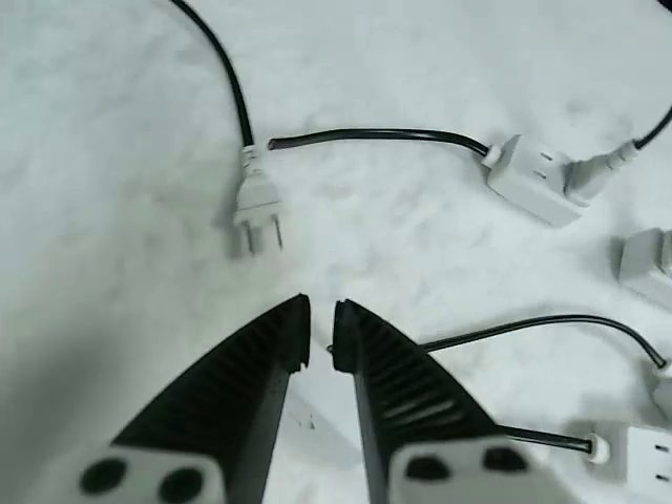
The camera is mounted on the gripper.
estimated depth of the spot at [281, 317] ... 4.9 inches
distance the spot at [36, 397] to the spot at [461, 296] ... 7.1 inches
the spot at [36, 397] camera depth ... 6.9 inches
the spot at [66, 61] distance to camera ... 8.9 inches
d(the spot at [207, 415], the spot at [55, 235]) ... 5.7 inches
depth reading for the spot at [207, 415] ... 3.5 inches
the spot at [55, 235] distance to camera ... 7.8 inches
